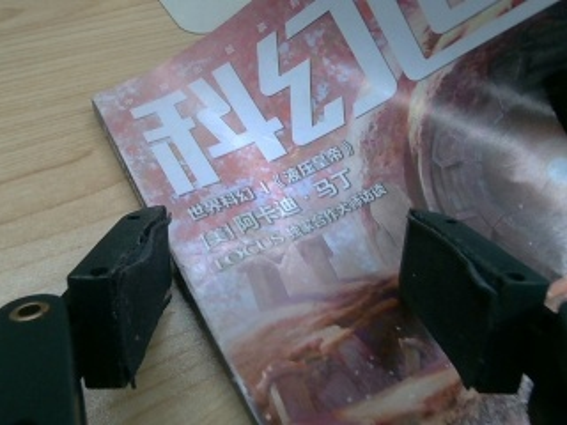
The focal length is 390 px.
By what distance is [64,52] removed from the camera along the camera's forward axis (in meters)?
0.15

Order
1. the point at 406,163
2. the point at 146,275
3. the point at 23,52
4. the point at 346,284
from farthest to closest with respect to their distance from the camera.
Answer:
1. the point at 23,52
2. the point at 406,163
3. the point at 346,284
4. the point at 146,275

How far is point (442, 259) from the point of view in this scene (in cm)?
8.1

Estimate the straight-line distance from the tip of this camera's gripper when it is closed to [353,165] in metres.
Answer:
0.03

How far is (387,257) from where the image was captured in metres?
0.10

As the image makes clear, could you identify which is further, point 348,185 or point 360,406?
point 348,185

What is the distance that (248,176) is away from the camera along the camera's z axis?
11.0 cm

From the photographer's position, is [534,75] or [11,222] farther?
[534,75]

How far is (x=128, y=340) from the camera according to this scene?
6.5cm

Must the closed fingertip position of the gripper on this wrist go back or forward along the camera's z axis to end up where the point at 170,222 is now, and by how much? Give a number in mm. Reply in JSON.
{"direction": "back", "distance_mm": 25}

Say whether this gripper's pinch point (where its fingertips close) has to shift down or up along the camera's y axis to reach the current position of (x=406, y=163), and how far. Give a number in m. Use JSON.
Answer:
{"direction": "up", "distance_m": 0.022}

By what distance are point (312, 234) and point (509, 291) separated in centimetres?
4.7

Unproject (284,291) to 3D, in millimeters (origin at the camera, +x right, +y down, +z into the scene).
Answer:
(0, 19, 92)

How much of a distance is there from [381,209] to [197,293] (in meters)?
0.06

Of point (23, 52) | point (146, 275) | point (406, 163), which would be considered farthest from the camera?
point (23, 52)

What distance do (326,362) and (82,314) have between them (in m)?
0.05

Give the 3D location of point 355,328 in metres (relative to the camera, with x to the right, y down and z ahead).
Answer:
(0.016, 0.027, 0.091)

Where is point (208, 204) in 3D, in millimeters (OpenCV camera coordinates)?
(-20, -2, 101)

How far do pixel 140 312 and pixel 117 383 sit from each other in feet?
0.04

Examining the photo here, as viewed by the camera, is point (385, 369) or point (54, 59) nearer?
point (385, 369)

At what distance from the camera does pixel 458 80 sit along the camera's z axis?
132 millimetres

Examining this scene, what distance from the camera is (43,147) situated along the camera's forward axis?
11.9cm

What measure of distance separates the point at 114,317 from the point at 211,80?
103mm

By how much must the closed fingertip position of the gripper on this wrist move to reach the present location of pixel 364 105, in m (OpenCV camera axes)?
(0.028, -0.044, 0.020)

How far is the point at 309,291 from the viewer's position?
0.306ft

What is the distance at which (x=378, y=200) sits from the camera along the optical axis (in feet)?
0.37

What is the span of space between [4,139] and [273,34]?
0.331ft
